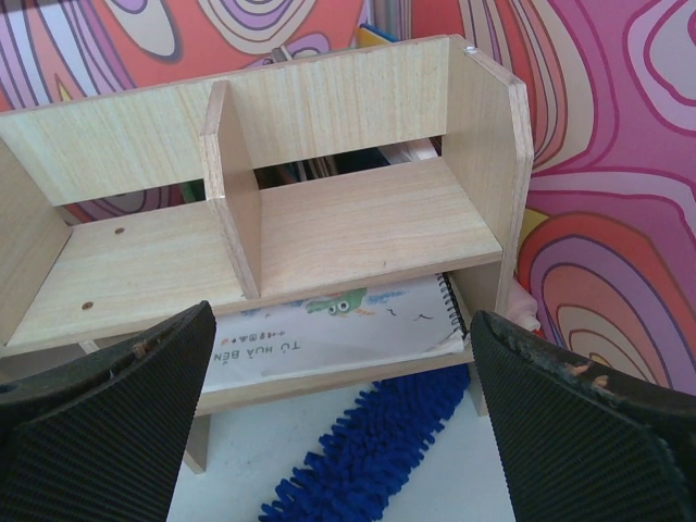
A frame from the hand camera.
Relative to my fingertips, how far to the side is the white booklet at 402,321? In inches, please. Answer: 2 in right, roughly.
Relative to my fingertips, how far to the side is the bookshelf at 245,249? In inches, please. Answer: 3 in left, roughly.
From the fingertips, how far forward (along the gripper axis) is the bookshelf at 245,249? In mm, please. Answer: About 109 mm along the axis.
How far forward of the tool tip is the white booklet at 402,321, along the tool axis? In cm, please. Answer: That'd be 14 cm.
